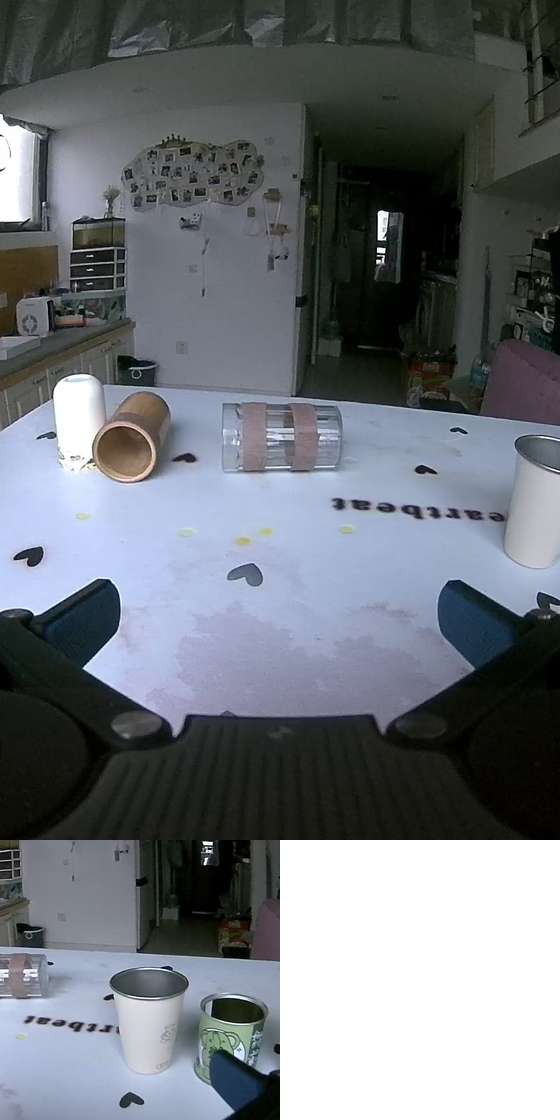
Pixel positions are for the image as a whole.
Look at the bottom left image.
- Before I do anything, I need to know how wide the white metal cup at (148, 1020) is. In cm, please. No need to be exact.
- 7cm
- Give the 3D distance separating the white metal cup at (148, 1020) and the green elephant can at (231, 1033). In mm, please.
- 82mm
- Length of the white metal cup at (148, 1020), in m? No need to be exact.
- 0.12m
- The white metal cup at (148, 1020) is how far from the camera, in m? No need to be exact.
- 0.32m
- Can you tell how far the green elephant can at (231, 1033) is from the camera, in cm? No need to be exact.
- 30cm
